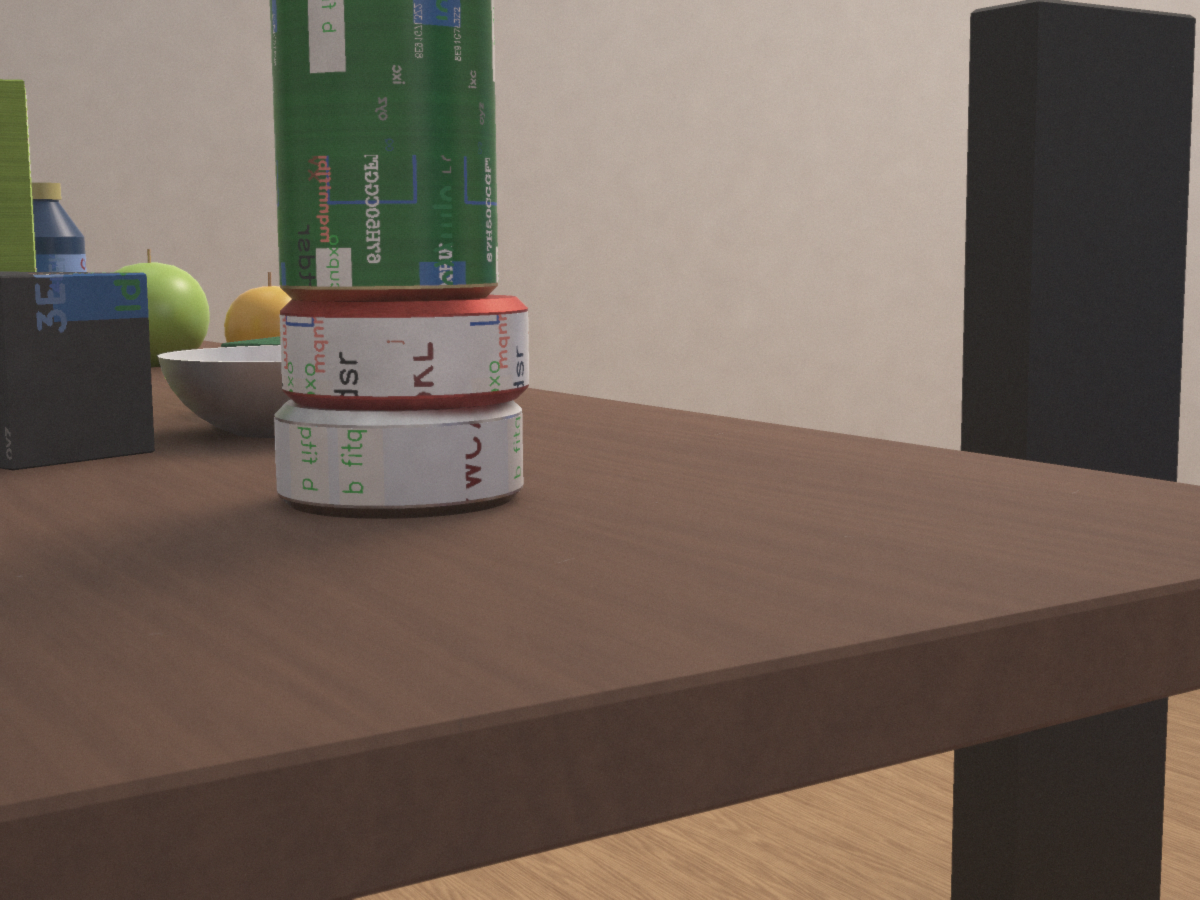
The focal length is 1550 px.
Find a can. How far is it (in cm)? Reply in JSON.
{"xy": [398, 460], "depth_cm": 49.8}
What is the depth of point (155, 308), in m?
1.119
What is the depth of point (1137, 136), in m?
1.598
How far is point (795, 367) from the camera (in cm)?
416.6
